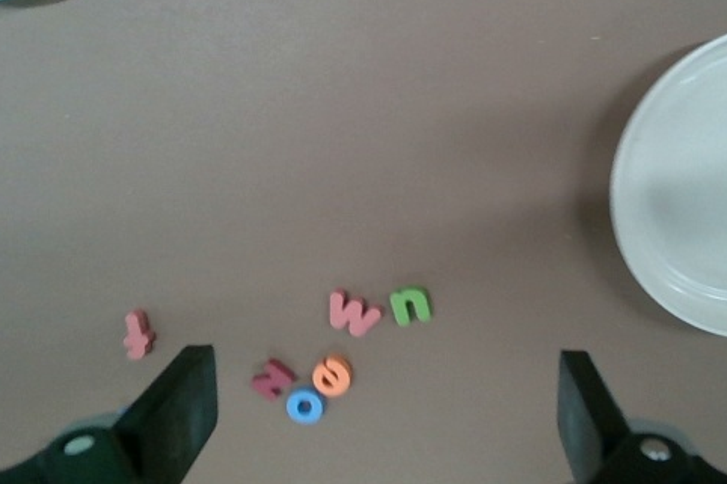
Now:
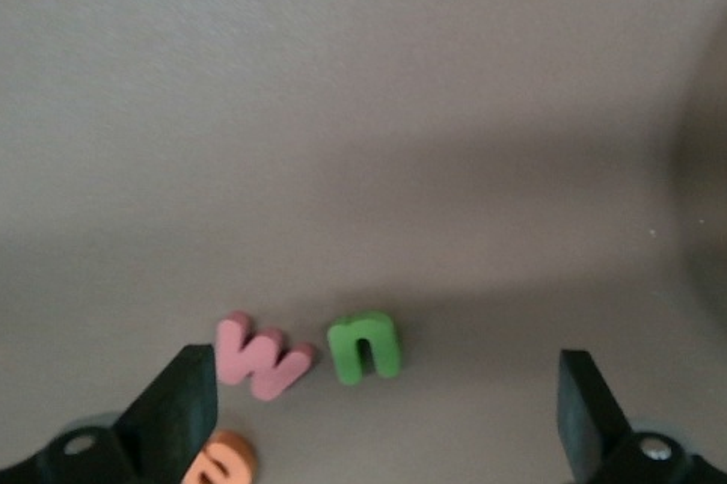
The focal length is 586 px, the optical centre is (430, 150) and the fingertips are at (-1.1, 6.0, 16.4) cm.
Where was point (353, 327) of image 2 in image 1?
[403, 294]
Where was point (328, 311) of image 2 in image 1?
[389, 285]
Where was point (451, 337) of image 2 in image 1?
[457, 298]
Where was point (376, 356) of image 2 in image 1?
[417, 310]
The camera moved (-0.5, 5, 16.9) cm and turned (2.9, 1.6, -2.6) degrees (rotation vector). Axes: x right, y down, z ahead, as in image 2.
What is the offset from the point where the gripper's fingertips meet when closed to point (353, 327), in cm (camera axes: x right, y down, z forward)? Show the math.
Same point in image 1: (403, 294)
Lens distortion: small
Corrected for the turn = (403, 294) rotated by (-2.9, -1.6, 2.6) degrees = (379, 324)
Shift in x = 379 - 353 = 26 px
Pixels from centre = 379 - 430 = -51 px
Depth = (focal length · move right - pixels from centre · move ahead) / shift = (586 · (-0.5) - (-51) · 16.9) / 26 = (-293 - (-861.9)) / 26 = 568.9 / 26 = 21.9 cm
Right of the camera = (x - centre x) · depth / focal length = (353 - 430) · 21.9 / 586 = -2.9 cm
Down from the camera = (y - centre y) · depth / focal length = (327 - 150) · 21.9 / 586 = 6.6 cm
From the fingertips = (right, down, depth) - fingertips = (-2.9, 6.6, 21.9) - (-1.1, 6.0, 16.4) = (-1.8, 0.6, 5.5) cm
Between the fingers? no
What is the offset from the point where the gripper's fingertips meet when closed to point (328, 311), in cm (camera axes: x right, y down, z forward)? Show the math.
Same point in image 1: (389, 285)
Lens distortion: small
Corrected for the turn = (389, 285) rotated by (-2.9, -1.6, 2.6) degrees = (365, 315)
Shift in x = 365 - 328 = 37 px
Pixels from centre = 365 - 430 = -65 px
Depth = (focal length · move right - pixels from centre · move ahead) / shift = (586 · (-0.5) - (-65) · 16.9) / 37 = (-293 - (-1098.5)) / 37 = 805.5 / 37 = 21.8 cm
Right of the camera = (x - centre x) · depth / focal length = (328 - 430) · 21.8 / 586 = -3.8 cm
Down from the camera = (y - centre y) · depth / focal length = (311 - 150) · 21.8 / 586 = 6.0 cm
From the fingertips = (right, down, depth) - fingertips = (-3.8, 6.0, 21.8) - (-1.1, 6.0, 16.4) = (-2.7, 0.0, 5.4) cm
Between the fingers? no
